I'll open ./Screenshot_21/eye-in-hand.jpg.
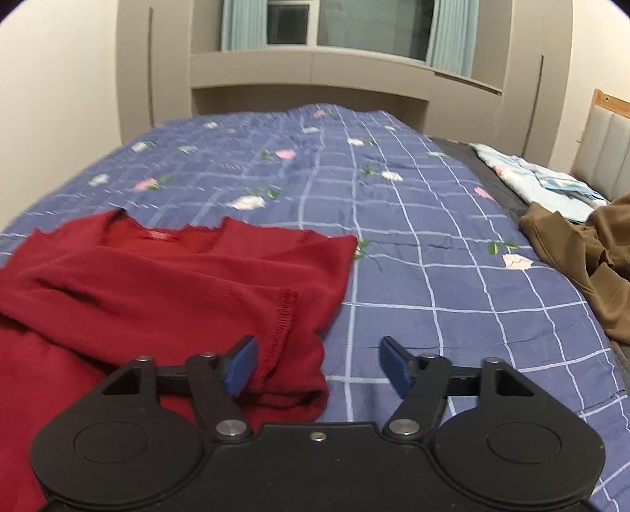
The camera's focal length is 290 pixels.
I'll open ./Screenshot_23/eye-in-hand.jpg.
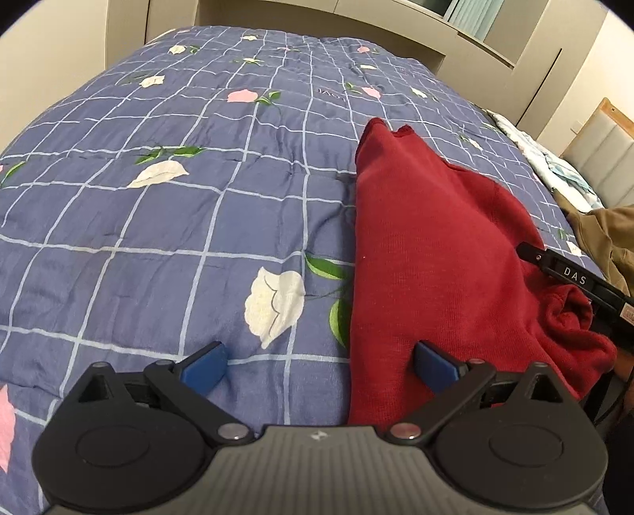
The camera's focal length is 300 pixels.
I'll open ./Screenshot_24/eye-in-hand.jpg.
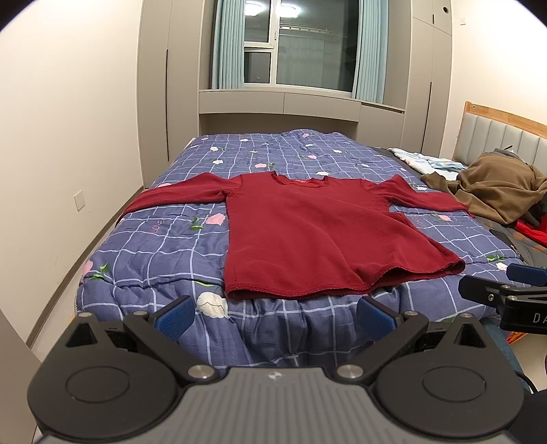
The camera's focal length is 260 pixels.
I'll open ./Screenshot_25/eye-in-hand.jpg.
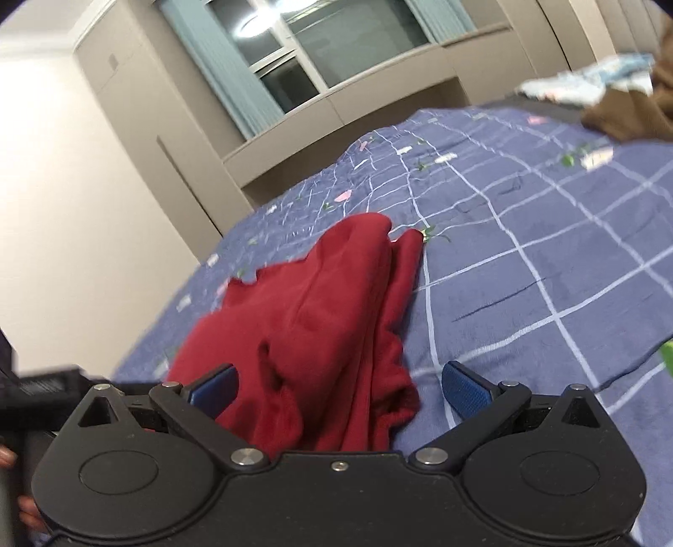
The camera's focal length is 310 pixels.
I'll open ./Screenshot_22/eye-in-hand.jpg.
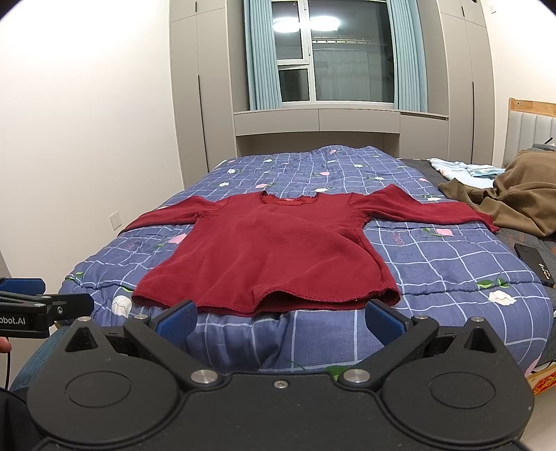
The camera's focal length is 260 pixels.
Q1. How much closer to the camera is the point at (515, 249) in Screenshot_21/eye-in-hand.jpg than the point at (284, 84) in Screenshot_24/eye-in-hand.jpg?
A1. 206.5 cm

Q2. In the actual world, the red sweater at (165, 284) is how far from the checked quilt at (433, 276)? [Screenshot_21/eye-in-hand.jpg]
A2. 24.2 cm

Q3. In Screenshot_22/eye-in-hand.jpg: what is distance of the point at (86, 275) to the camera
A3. 42.0 cm

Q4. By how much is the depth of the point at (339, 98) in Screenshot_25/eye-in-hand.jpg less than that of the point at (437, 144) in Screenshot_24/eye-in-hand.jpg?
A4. 71.8 cm

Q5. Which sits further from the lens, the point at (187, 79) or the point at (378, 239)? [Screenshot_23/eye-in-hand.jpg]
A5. The point at (187, 79)

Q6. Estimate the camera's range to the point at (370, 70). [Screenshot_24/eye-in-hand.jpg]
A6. 210.8 cm

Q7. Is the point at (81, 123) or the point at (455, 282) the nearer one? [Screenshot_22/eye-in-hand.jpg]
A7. The point at (455, 282)

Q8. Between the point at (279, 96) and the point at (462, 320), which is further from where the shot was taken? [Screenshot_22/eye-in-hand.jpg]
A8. The point at (279, 96)

